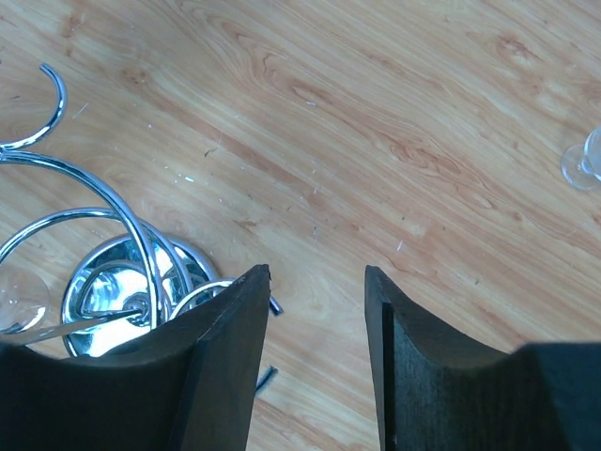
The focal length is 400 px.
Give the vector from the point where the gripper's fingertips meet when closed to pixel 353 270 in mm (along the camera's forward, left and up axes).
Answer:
(263, -49, -27)

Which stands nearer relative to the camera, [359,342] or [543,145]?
[359,342]

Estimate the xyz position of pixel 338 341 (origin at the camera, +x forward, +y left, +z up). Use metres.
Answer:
(0.401, -0.039, -0.115)

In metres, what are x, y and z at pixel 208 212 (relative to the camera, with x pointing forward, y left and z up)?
(0.416, 0.092, 0.013)

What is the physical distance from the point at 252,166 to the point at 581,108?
0.393m

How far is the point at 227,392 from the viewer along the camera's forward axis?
91 millimetres

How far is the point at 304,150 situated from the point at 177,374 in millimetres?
380

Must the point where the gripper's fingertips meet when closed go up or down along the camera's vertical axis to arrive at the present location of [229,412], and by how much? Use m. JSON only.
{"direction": "down", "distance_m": 0.024}

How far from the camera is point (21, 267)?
40.1 cm

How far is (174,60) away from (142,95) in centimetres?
5.1

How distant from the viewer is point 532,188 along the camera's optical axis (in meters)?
0.434

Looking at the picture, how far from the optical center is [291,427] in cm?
38.7

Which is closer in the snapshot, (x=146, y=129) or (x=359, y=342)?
(x=359, y=342)

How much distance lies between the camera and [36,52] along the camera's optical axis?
43.5cm

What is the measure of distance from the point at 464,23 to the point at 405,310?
0.481m

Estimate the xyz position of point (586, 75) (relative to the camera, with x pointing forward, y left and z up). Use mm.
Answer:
(459, -347, 182)

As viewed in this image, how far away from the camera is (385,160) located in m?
0.432

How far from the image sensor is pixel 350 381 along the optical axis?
39.5 centimetres

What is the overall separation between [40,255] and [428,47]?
0.464 m

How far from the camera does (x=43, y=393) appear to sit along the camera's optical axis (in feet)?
0.132

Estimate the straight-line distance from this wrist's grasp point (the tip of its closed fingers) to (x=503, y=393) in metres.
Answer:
0.114

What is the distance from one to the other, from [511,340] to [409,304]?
375mm

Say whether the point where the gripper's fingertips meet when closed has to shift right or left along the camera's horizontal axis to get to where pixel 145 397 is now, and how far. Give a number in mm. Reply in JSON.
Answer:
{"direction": "left", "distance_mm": 26}

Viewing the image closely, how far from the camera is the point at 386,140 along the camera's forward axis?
43.6 cm

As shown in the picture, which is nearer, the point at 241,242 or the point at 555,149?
the point at 241,242
